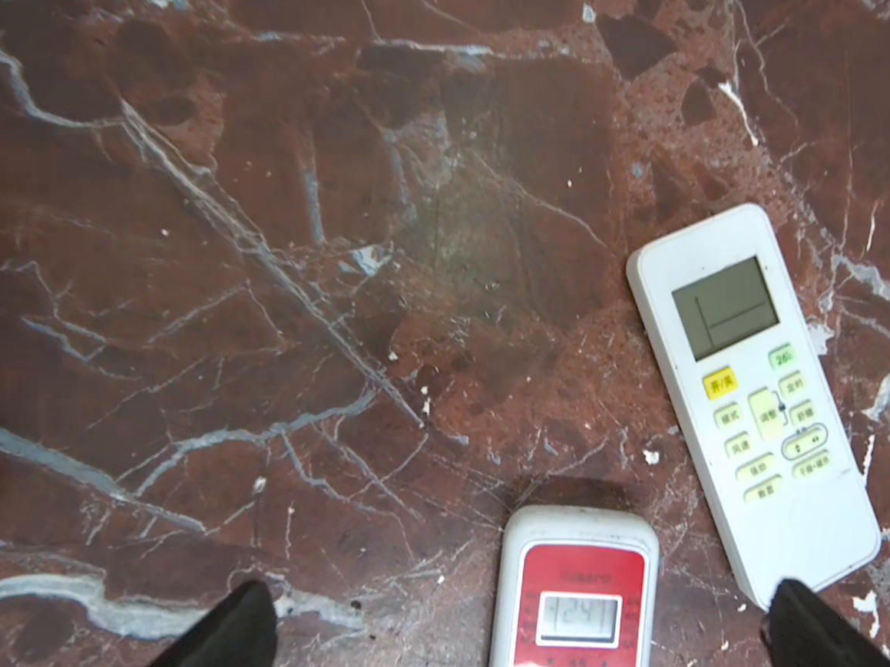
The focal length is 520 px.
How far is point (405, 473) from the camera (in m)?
0.180
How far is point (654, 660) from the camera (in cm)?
19.4
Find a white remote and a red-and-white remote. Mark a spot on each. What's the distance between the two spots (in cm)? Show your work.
White remote: pixel (756, 401), depth ≈ 18.4 cm
Red-and-white remote: pixel (567, 647), depth ≈ 17.2 cm
Difference across the image ≈ 10.1 cm
Depth difference = 18.4 − 17.2 = 1.2 cm
Straight-line distance = √(difference across the image² + depth difference²) = √(10.1² + 1.2²) = 10.2 cm
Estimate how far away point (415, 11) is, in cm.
18.7
